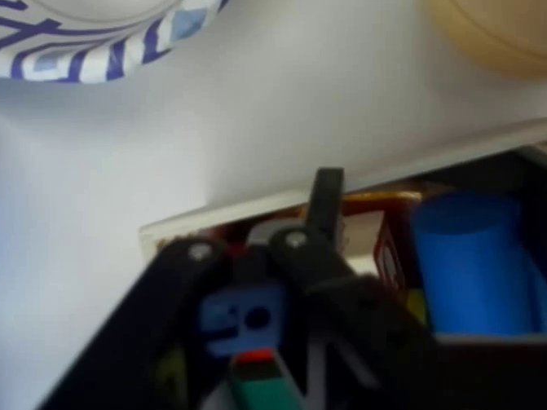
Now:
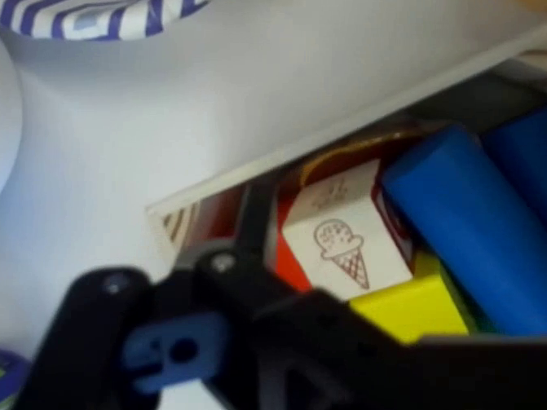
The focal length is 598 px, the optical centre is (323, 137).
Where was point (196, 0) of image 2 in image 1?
[158, 48]
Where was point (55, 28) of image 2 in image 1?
[15, 68]
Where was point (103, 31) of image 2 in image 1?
[64, 73]
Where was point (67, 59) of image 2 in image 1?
[29, 94]
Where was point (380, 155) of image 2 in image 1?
moved
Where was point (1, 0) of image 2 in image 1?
out of view
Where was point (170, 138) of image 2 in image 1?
[131, 178]
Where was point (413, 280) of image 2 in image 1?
hidden
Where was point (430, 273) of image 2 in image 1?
hidden
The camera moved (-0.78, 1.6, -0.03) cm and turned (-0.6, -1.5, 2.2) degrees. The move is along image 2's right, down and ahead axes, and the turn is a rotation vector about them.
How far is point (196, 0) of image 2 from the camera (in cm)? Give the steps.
Same point in image 1: (158, 48)
Lens distortion: small
Without the rotation = (158, 48) rotated by (0.6, 1.5, -2.2) degrees = (171, 48)
Shift in y = 48 - 0 = 48 px
Pixels from centre = 48 - 137 = -89 px
Depth = (focal length * move down - pixels from centre * move ahead) / shift = (598 * 1.6 - (-89) * (-0.03)) / 48 = (956.8 - 2.67) / 48 = 954.13 / 48 = 19.9 cm
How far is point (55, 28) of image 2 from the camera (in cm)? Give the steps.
Same point in image 1: (15, 68)
Lens distortion: small
Without the rotation = (15, 68) rotated by (0.6, 1.5, -2.2) degrees = (32, 74)
Shift in y = 74 - 28 = 46 px
Pixels from centre = 74 - 137 = -63 px
Depth = (focal length * move down - pixels from centre * move ahead) / shift = (598 * 1.6 - (-63) * (-0.03)) / 46 = (956.8 - 1.89) / 46 = 954.91 / 46 = 20.8 cm
